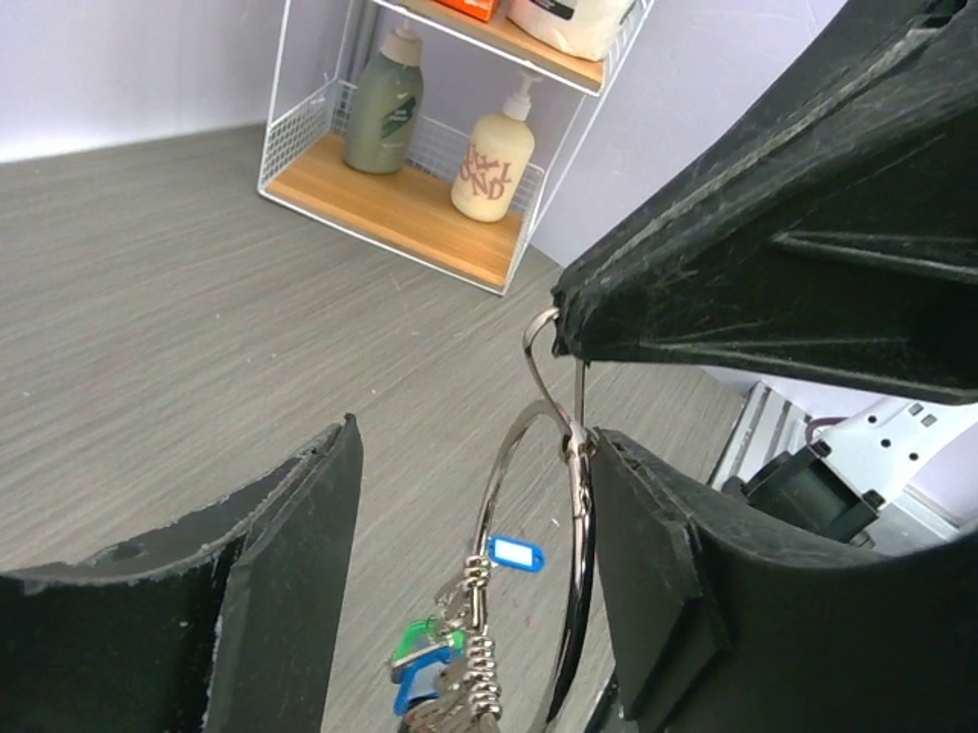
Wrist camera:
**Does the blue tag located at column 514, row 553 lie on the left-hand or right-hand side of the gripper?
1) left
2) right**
2) right

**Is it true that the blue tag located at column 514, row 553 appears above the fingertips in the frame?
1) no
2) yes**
1) no

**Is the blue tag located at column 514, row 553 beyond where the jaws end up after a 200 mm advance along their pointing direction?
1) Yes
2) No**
2) No

